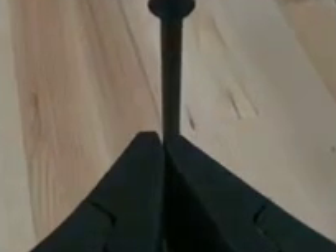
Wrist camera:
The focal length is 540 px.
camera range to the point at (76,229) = 7 cm
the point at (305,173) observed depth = 28 cm
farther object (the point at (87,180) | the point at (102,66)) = the point at (102,66)
